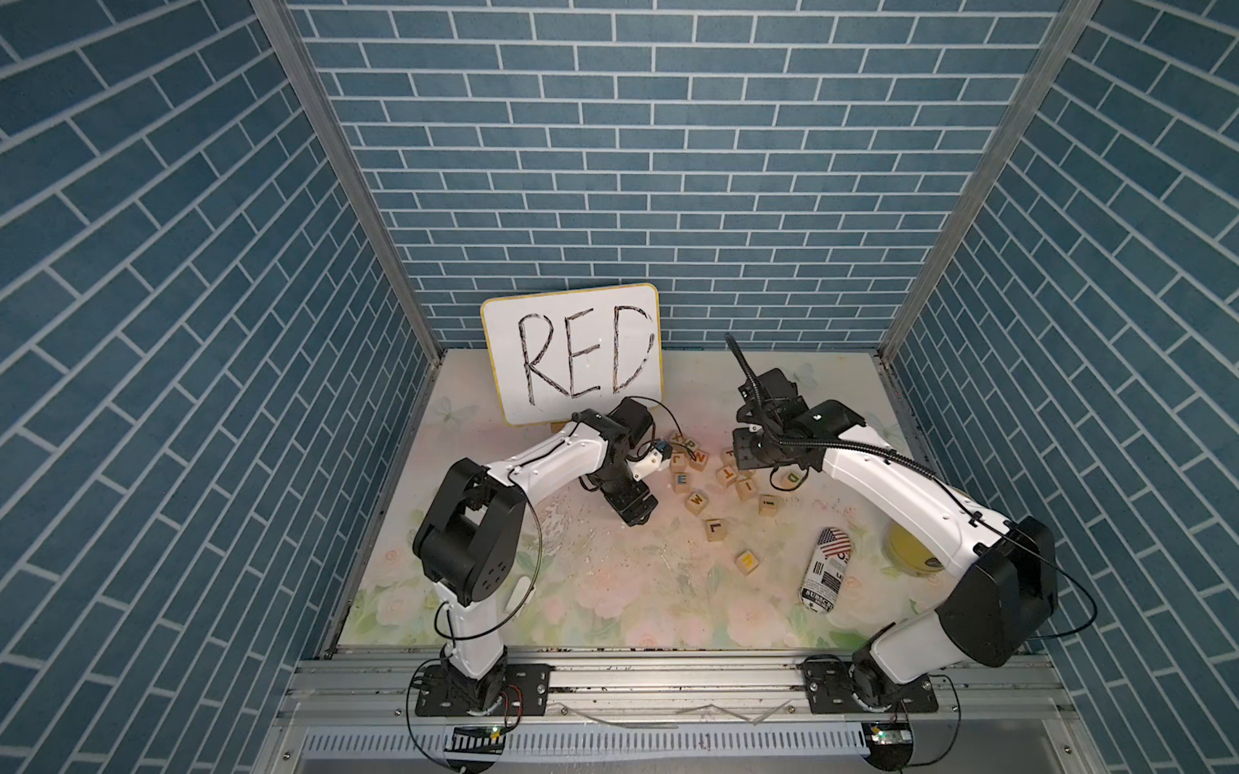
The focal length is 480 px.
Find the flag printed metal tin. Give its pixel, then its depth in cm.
(834, 548), 87.6 cm
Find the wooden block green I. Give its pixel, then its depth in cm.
(768, 503), 93.7 cm
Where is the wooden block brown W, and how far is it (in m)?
(696, 501), 0.937 m
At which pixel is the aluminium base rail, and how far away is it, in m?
(607, 711), 0.744 m
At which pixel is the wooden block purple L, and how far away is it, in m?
(715, 529), 0.897 m
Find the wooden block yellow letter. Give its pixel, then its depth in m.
(746, 562), 0.858 m
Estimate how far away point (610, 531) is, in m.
0.927
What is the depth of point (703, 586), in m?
0.860
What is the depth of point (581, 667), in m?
0.787
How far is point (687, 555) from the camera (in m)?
0.897
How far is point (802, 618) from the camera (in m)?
0.828
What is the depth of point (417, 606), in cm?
84.0
